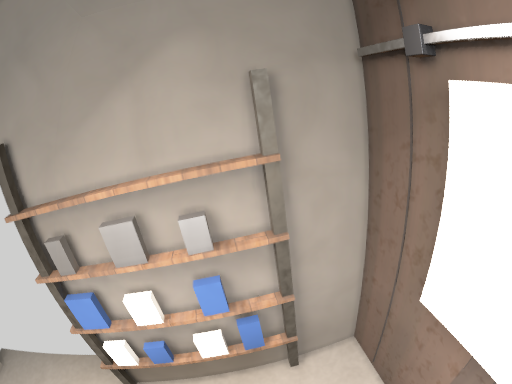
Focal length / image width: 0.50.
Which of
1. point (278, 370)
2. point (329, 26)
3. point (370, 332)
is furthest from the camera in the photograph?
point (278, 370)

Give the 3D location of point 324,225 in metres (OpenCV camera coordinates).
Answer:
(0.336, 0.164, 1.231)

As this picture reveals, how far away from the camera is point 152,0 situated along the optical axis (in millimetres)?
750

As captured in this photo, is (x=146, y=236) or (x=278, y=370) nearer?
(x=146, y=236)

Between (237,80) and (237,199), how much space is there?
0.49 meters

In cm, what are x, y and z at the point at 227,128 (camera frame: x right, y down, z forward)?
(-11.2, -24.9, 98.7)

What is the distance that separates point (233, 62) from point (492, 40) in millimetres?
875

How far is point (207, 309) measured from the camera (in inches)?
45.62

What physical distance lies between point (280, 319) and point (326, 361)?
559 millimetres

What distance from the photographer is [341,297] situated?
4.745 ft

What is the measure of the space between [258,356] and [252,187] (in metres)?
1.21

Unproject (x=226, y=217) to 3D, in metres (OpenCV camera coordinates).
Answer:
(-0.128, 0.111, 1.113)

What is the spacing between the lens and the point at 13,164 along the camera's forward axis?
0.82 meters

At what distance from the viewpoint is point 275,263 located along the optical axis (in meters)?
1.25

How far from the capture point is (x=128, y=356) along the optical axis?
1.19 meters

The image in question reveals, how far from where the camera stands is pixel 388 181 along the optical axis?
3.400 ft

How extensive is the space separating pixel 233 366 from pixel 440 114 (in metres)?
1.84

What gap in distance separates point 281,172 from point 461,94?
0.76 m

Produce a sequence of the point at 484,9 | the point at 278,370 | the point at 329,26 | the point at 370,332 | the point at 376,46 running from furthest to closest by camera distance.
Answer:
the point at 278,370 > the point at 370,332 > the point at 329,26 > the point at 376,46 > the point at 484,9

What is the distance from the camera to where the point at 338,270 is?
1.36m

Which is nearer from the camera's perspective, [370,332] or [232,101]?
[232,101]

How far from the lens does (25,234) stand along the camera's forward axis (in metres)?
0.86

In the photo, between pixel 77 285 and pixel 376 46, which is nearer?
pixel 376 46
